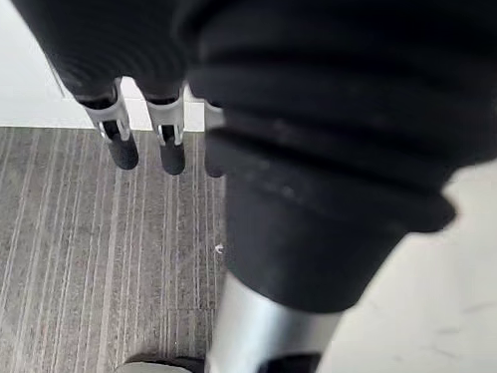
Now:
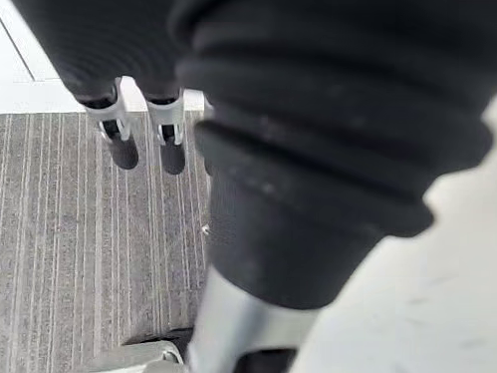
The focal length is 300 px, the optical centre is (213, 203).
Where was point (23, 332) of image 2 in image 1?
[29, 342]
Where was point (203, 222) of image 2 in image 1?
[217, 241]
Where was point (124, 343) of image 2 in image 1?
[127, 361]
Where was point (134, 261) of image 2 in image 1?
[145, 277]
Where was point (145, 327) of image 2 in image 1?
[151, 345]
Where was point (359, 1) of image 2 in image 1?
on the gripper
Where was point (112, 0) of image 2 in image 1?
on the gripper
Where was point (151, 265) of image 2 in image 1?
[162, 282]
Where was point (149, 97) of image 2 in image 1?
on the gripper
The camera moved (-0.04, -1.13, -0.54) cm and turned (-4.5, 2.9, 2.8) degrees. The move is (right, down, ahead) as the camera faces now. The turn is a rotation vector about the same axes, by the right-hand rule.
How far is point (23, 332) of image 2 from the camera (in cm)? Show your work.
Same point in image 1: (29, 342)
Lens distortion: small
Corrected for the turn = (29, 342) rotated by (4.5, -2.9, -2.8) degrees = (21, 327)
Parallax in y = 327 - 332 = -5 px, too small to triangulate
Depth by eye: about 57.2 cm
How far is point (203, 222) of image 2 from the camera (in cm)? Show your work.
Same point in image 1: (217, 241)
Lens distortion: small
Corrected for the turn = (217, 241) rotated by (4.5, -2.9, -2.8) degrees = (203, 217)
Parallax in y = 217 - 222 = -5 px, too small to triangulate
Depth by eye: about 67.6 cm
